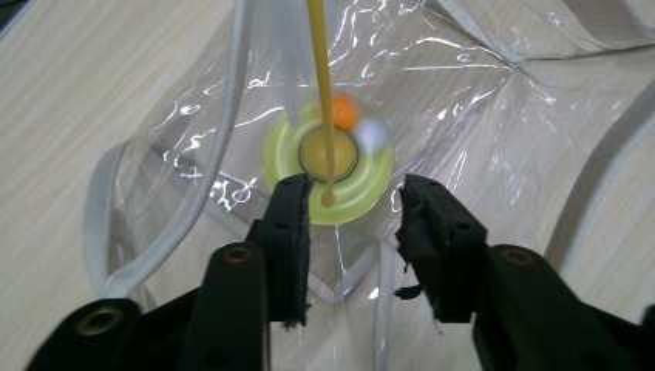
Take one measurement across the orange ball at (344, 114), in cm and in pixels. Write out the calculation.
True size ≈ 2.5 cm
Edges: (342, 94), (347, 130)
Apparent size = sqrt((347 - 342)^2 + (130 - 94)^2) = 36 px
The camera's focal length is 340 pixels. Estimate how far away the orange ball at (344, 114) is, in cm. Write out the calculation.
Depth = focal length * true size / apparent size = 340 * 2.5 / 36 = 23.6 cm
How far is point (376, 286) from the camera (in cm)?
26.5
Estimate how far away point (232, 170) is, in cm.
26.2
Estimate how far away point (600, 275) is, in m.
0.267
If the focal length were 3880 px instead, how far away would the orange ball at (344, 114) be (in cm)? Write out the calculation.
Depth = focal length * true size / apparent size = 3880 * 2.5 / 36 = 269.4 cm
